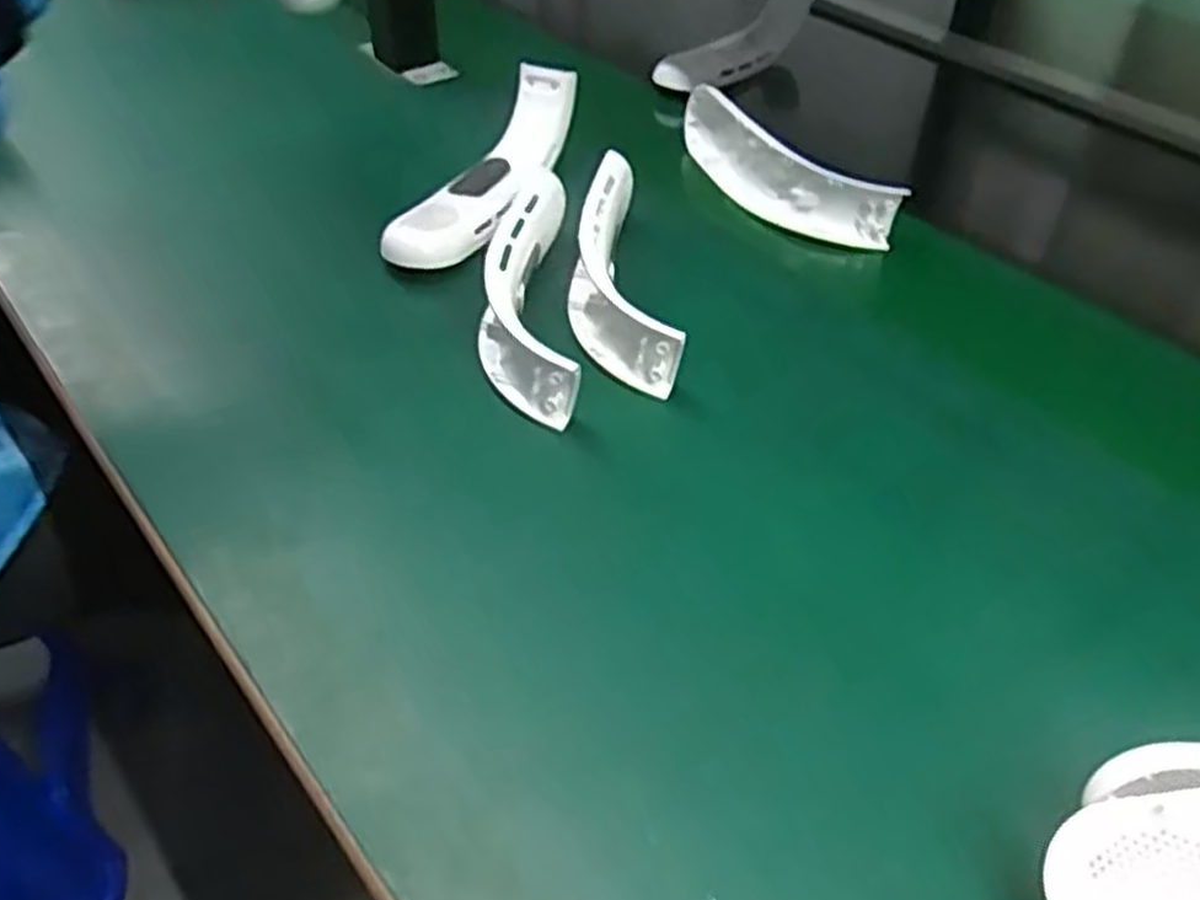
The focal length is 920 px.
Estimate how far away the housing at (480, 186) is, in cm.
61.8
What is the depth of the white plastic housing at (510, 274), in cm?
51.6
